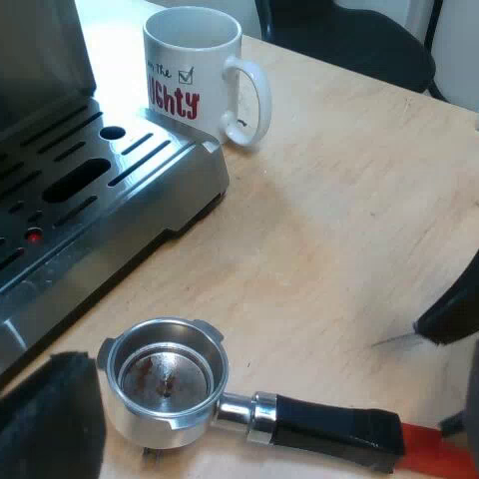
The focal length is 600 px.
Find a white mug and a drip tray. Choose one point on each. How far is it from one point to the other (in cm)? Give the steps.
White mug: pixel (196, 97), depth ≈ 50.1 cm
Drip tray: pixel (47, 214), depth ≈ 38.0 cm
Difference in the image plane ≈ 13.1 cm
Depth difference = 50.1 − 38.0 = 12.1 cm
Distance = √(difference in the image plane² + depth difference²) = √(13.1² + 12.1²) = 17.8 cm
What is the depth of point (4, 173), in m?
0.406
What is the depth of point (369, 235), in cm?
47.7
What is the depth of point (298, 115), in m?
0.597
